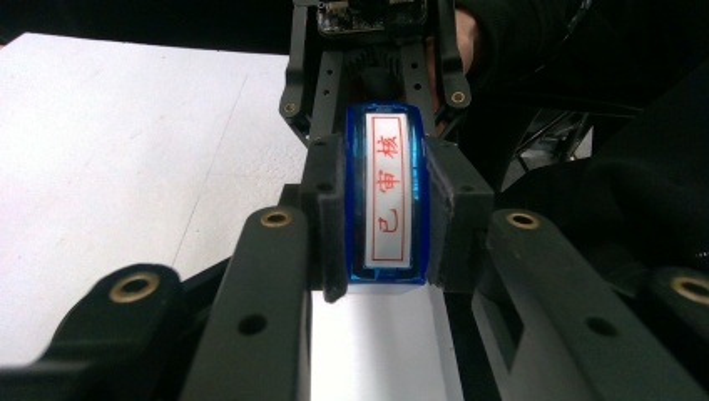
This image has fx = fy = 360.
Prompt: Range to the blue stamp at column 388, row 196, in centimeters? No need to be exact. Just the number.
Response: 10

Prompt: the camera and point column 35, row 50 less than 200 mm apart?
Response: No

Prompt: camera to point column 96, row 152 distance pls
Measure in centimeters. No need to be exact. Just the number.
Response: 34

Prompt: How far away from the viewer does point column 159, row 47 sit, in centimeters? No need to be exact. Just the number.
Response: 48

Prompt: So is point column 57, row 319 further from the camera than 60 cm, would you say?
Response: No

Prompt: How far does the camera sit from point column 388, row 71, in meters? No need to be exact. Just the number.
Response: 0.18

